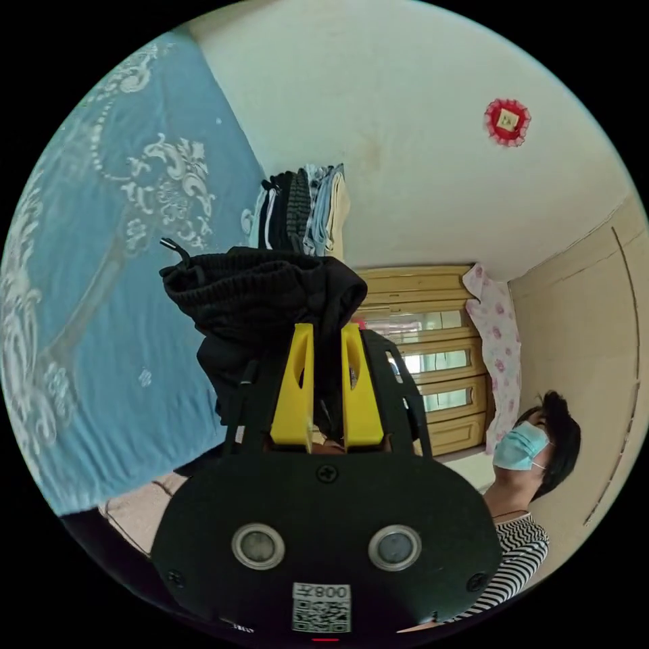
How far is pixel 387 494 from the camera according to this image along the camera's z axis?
0.04 metres

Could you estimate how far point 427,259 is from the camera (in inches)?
68.02

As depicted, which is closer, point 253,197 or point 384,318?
point 253,197

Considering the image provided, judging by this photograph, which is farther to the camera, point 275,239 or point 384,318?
point 384,318

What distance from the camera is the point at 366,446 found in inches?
2.44

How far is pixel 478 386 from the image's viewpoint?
166.7 centimetres

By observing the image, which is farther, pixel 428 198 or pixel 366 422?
pixel 428 198

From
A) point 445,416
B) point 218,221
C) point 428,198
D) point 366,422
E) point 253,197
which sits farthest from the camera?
point 445,416

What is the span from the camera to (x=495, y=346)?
157.4 cm

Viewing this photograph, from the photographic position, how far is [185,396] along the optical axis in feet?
1.09

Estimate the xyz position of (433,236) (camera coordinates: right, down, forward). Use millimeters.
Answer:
(870, -777, 1309)

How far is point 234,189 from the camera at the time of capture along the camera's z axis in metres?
0.51

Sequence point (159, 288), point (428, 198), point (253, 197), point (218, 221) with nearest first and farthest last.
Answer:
point (159, 288), point (218, 221), point (253, 197), point (428, 198)

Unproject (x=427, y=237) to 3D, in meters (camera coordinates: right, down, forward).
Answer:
(0.833, -0.772, 1.338)

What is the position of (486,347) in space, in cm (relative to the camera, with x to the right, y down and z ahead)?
(169.7, 17.3, 159.9)

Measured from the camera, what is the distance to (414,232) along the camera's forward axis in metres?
1.29

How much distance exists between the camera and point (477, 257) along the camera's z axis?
1574 mm

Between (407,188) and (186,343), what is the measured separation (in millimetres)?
1246

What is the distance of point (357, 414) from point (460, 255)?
2186mm

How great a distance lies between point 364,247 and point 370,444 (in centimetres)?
169.7

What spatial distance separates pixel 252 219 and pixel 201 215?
31.3 cm

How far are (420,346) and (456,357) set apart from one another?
1.465 feet

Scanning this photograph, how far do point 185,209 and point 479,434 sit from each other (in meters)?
2.91
